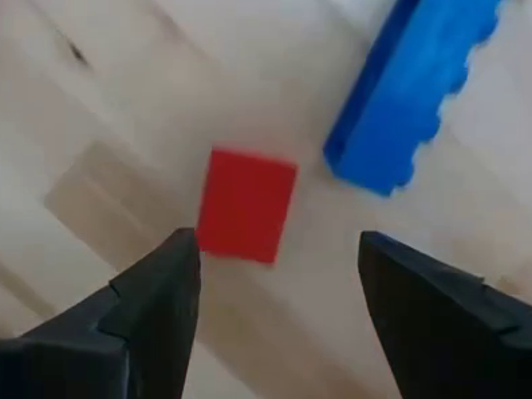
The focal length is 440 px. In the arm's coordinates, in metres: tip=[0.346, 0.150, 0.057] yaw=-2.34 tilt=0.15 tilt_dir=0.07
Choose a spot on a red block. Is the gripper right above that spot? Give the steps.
Red block: pixel (251, 180)
Where the gripper would land: (289, 195)
Gap right in the picture ≈ -0.013 m
Gap up in the picture ≈ 0.005 m
Picture right, in the arm's axes = (cos(yaw), sin(yaw)) = (cos(-2.34), sin(-2.34)) = (-0.696, -0.718)
Picture up, in the arm's axes = (-sin(yaw), cos(yaw)) = (0.718, -0.696)
Move = gap right · picture right + gap up · picture up = -0.013 · (-0.696, -0.718) + 0.005 · (0.718, -0.696) = (0.013, 0.006) m
New position = tip + move = (0.346, 0.150) + (0.013, 0.006) = (0.359, 0.156) m
Length of the move = √(0.013² + 0.006²) = 0.014 m
Lined up (within 0.02 m)? 0.014 < 0.02, so yes
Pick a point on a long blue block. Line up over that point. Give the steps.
Long blue block: pixel (441, 22)
Where the gripper would land: (289, 195)
Gap right in the picture ≈ 0.041 m
Gap up in the picture ≈ 0.056 m
Picture right, in the arm's axes = (cos(yaw), sin(yaw)) = (cos(-2.34), sin(-2.34)) = (-0.696, -0.718)
Picture up, in the arm's axes = (-sin(yaw), cos(yaw)) = (0.718, -0.696)
Move = gap right · picture right + gap up · picture up = 0.041 · (-0.696, -0.718) + 0.056 · (0.718, -0.696) = (0.012, -0.068) m
New position = tip + move = (0.346, 0.150) + (0.012, -0.068) = (0.358, 0.082) m
Length of the move = √(0.012² + (-0.068)²) = 0.069 m
Lined up to begin with (within 0.02 m)? 0.069 ≥ 0.02, so no
